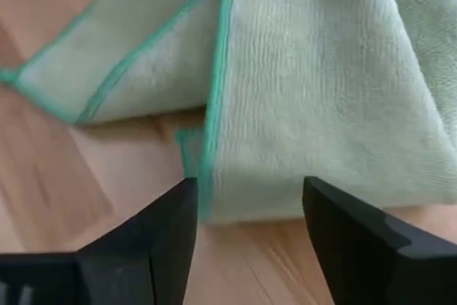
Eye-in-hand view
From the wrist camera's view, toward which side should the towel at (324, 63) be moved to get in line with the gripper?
left
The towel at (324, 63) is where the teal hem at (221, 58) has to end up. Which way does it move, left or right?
right
